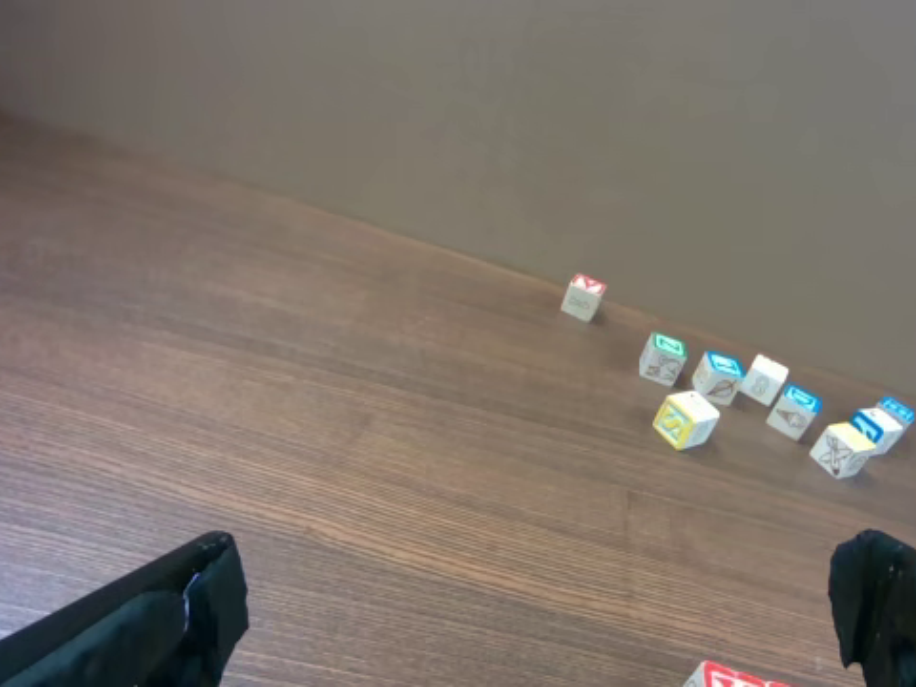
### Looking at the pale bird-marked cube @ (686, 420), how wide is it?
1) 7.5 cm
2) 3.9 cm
2)

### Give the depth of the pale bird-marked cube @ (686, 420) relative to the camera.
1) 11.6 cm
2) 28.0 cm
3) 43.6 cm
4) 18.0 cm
3)

